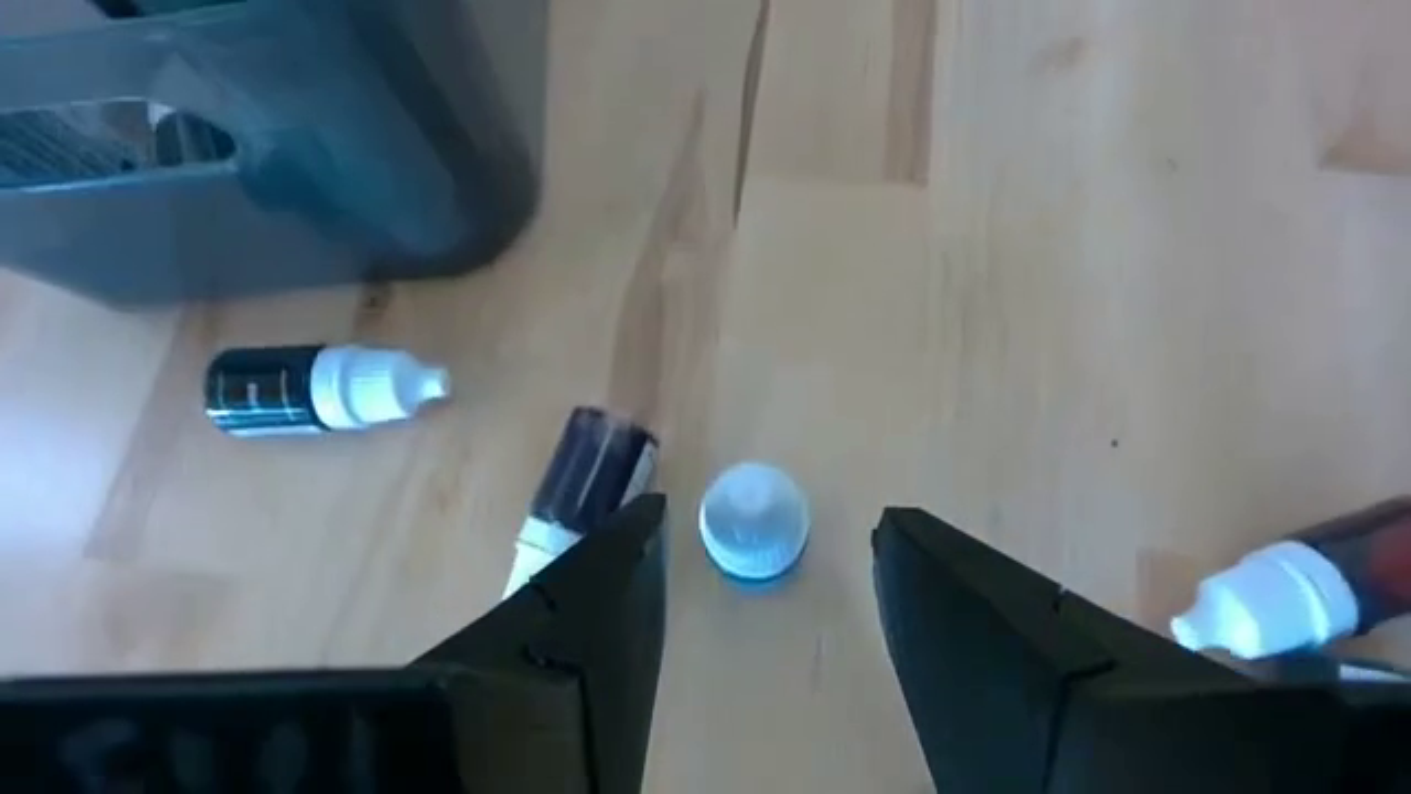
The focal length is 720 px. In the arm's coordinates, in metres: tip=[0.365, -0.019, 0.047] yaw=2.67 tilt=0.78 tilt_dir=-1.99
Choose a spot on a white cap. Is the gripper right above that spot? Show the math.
White cap: at (1275, 605)
Where the gripper would land: (774, 550)
Error right in the image ≈ 0.077 m
Error up in the image ≈ -0.011 m
Image right, in the arm's axes = (cos(yaw), sin(yaw)) = (cos(2.67), sin(2.67)) = (-0.891, 0.454)
Image up, in the arm's axes = (-sin(yaw), cos(yaw)) = (-0.454, -0.891)
Move = error right * image right + error up * image up = 0.077 * (-0.891, 0.454) + (-0.011) * (-0.454, -0.891) = (-0.064, 0.045) m
New position = tip + move = (0.365, -0.019) + (-0.064, 0.045) = (0.301, 0.026) m
Length of the move = sqrt((-0.064)^2 + 0.045^2) = 0.078 m
Lined up (within 0.02 m)? 0.078 >= 0.02, so no
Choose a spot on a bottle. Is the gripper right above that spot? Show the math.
Bottle: at (300, 389)
Where the gripper would land: (774, 550)
Error right in the image ≈ -0.090 m
Error up in the image ≈ 0.031 m
Image right, in the arm's axes = (cos(yaw), sin(yaw)) = (cos(2.67), sin(2.67)) = (-0.891, 0.454)
Image up, in the arm's axes = (-sin(yaw), cos(yaw)) = (-0.454, -0.891)
Move = error right * image right + error up * image up = -0.090 * (-0.891, 0.454) + 0.031 * (-0.454, -0.891) = (0.066, -0.068) m
New position = tip + move = (0.365, -0.019) + (0.066, -0.068) = (0.431, -0.087) m
Length of the move = sqrt(0.066^2 + (-0.068)^2) = 0.095 m
Lined up (within 0.02 m)? 0.095 >= 0.02, so no
